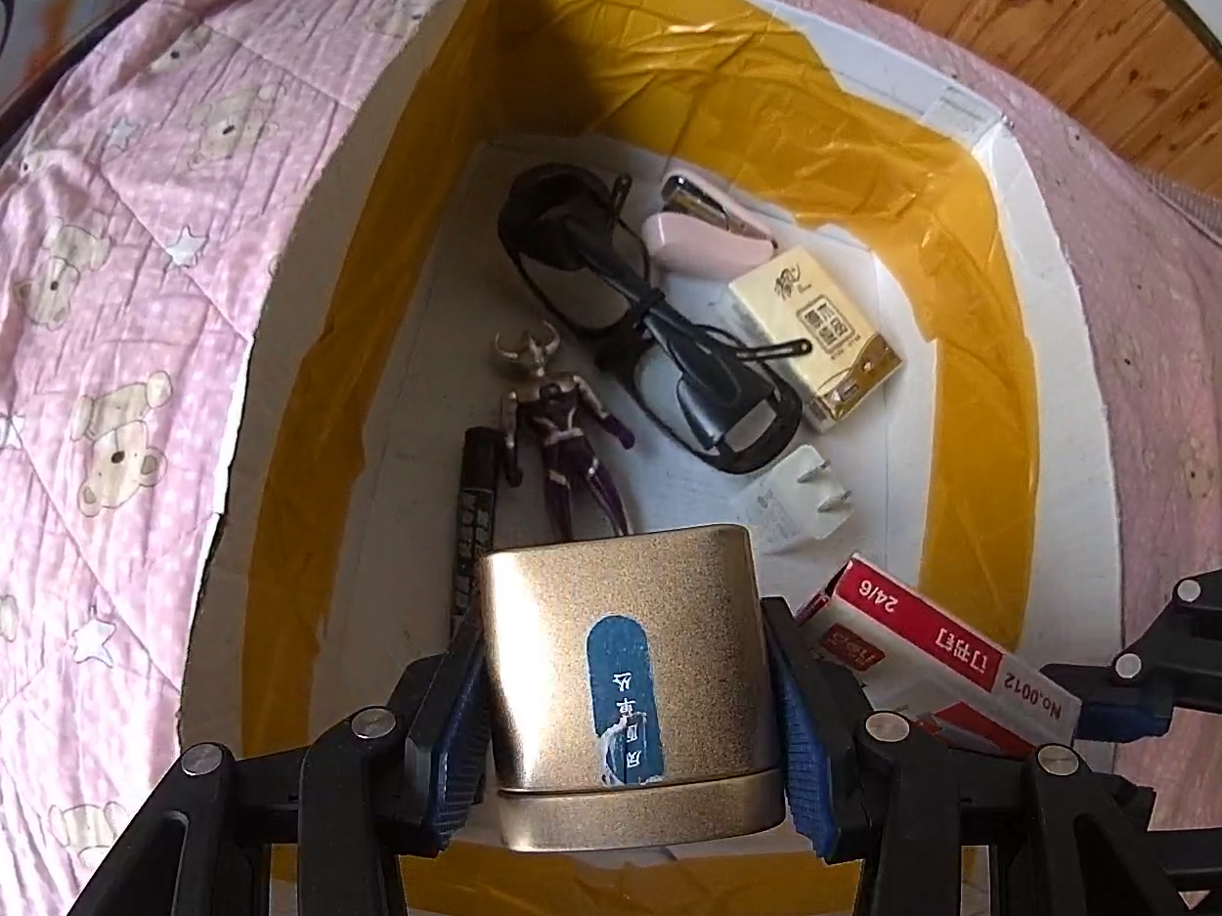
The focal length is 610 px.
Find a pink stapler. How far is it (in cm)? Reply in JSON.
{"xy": [701, 235], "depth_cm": 25.4}
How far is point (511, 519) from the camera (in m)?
0.217
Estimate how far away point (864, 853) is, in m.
0.064
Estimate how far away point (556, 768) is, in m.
0.091
